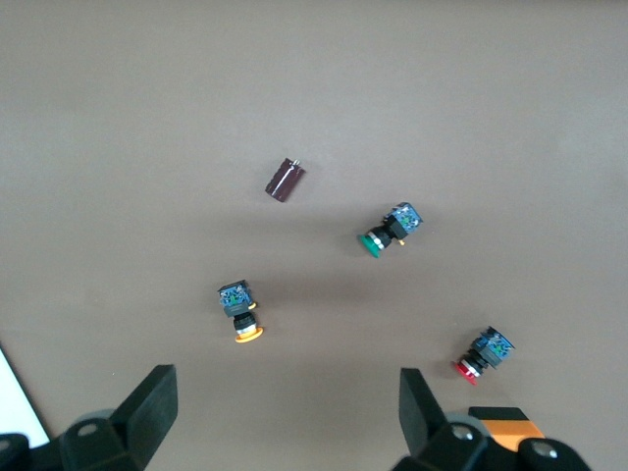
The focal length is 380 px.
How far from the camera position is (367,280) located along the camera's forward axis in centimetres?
52.8

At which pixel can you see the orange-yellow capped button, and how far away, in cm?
(241, 317), 51.3 cm

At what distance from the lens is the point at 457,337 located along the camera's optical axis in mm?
539

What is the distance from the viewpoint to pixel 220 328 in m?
0.542

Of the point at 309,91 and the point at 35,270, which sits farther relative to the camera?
the point at 35,270

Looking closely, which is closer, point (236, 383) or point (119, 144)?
point (119, 144)

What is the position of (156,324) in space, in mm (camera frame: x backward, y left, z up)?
(-542, 229, -125)

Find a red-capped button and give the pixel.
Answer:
[484, 354]

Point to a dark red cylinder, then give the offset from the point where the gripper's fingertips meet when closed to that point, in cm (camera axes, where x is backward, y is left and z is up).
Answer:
(285, 182), offset (-31.8, 2.9, 13.0)

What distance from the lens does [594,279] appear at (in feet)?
1.716

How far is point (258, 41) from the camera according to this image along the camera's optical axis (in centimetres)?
48.0

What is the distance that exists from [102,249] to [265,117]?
11.45 inches

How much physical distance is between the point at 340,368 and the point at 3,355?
487 millimetres

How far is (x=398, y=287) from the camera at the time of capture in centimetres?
52.9

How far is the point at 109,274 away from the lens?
53.0 cm

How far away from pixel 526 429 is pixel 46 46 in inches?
31.86

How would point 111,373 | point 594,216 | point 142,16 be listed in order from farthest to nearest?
point 111,373 → point 594,216 → point 142,16

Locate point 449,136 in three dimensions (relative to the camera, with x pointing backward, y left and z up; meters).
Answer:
(-0.495, -0.174, 0.131)

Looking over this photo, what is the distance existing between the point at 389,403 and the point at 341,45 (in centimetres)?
50.1

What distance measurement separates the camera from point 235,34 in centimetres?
47.9

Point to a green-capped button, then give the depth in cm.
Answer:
(388, 231), 49.5 cm
